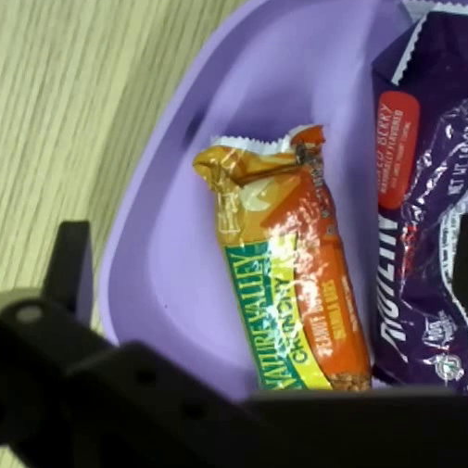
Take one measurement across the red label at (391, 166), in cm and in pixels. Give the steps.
Actual size ≈ 3.7 cm
Edges: (387, 209), (400, 92)
Size in the image = √((400 − 387)² + (209 − 92)²) = 118 px
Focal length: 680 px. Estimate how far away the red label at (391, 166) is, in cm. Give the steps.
Distance = focal length × actual size / size in the image = 680 × 3.7 / 118 = 21.3 cm
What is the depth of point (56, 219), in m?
0.263
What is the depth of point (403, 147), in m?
0.210
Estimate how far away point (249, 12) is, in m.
0.198
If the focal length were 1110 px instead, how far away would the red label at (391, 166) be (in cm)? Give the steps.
Distance = focal length × actual size / size in the image = 1110 × 3.7 / 118 = 34.8 cm
